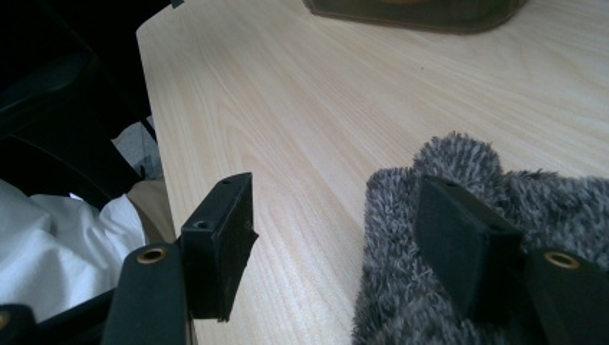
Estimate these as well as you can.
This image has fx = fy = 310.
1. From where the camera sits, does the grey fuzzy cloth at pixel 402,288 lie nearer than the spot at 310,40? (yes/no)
yes
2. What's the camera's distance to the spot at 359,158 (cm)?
approximately 19.0 centimeters
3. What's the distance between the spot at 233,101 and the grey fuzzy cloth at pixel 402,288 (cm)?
approximately 21.9 centimeters
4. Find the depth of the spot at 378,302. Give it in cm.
approximately 12.1 centimeters
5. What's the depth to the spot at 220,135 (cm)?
approximately 25.9 centimeters
